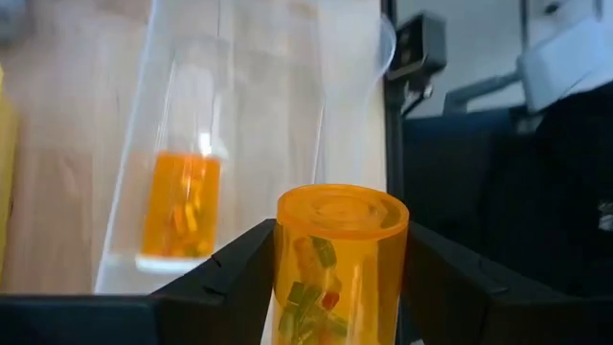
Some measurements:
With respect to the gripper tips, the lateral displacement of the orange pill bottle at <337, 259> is 0.003 meters to the left.
